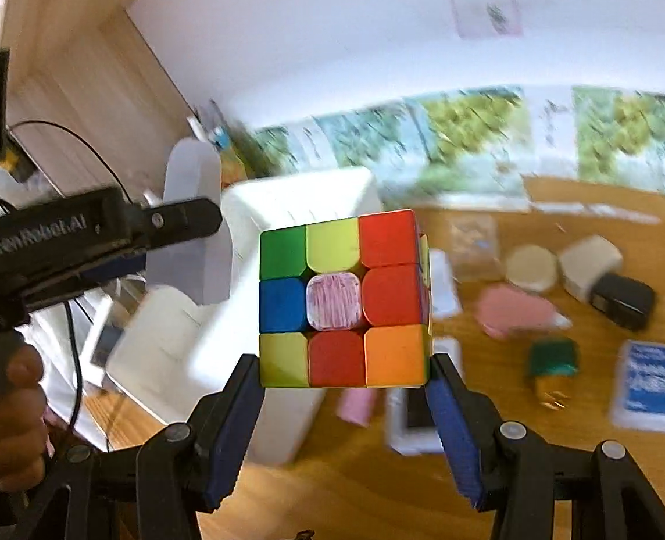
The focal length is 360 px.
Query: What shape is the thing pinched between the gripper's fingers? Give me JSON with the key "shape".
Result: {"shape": "cube"}
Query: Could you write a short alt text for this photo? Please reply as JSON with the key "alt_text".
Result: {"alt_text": "Two gripper fingers holding a multicoloured puzzle cube over a cluttered wooden table"}
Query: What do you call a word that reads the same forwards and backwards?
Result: A palindrome
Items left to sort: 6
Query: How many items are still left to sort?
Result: 6 items
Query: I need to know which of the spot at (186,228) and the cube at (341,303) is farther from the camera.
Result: spot at (186,228)
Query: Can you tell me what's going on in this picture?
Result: A gripper with two dark fingers holds a colourful puzzle cube above a wooden table scattered with small items, next to a white bin.
